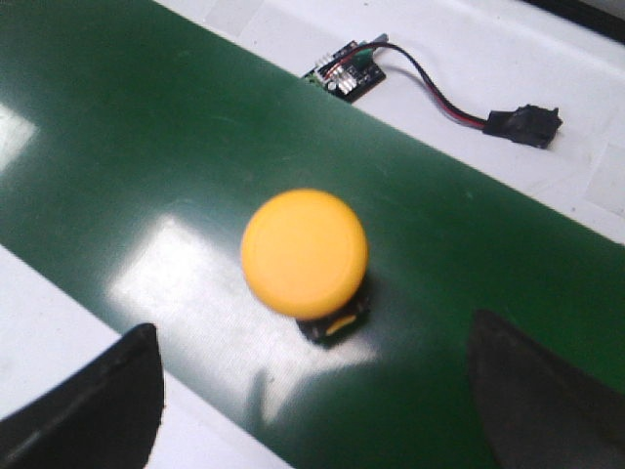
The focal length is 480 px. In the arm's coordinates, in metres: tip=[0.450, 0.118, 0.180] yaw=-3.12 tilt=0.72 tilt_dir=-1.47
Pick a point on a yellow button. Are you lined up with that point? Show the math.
Yellow button: at (305, 241)
Going straight down, the gripper lands at: (337, 374)
Gap right in the picture ≈ -0.005 m
Gap up in the picture ≈ 0.035 m
Picture right, in the arm's axes = (cos(yaw), sin(yaw)) = (cos(-3.12), sin(-3.12)) = (-1.000, -0.022)
Picture up, in the arm's axes = (-sin(yaw), cos(yaw)) = (0.022, -1.000)
Move = gap right · picture right + gap up · picture up = -0.005 · (-1.000, -0.022) + 0.035 · (0.022, -1.000) = (0.006, -0.035) m
Target = tip + move = (0.450, 0.118) + (0.006, -0.035) = (0.456, 0.083) m
Length of the move = √(0.006² + (-0.035)²) = 0.036 m
Lined up (within 0.02 m)? 0.036 ≥ 0.02, so no
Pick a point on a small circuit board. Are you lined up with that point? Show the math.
Small circuit board: at (348, 80)
Going straight down, the gripper lands at: (337, 374)
Gap right in the picture ≈ 0.012 m
Gap up in the picture ≈ 0.182 m
Picture right, in the arm's axes = (cos(yaw), sin(yaw)) = (cos(-3.12), sin(-3.12)) = (-1.000, -0.022)
Picture up, in the arm's axes = (-sin(yaw), cos(yaw)) = (0.022, -1.000)
Move = gap right · picture right + gap up · picture up = 0.012 · (-1.000, -0.022) + 0.182 · (0.022, -1.000) = (-0.008, -0.182) m
Target = tip + move = (0.450, 0.118) + (-0.008, -0.182) = (0.442, -0.064) m
Length of the move = √((-0.008)² + (-0.182)²) = 0.182 m
Lined up (within 0.02 m)? 0.182 ≥ 0.02, so no
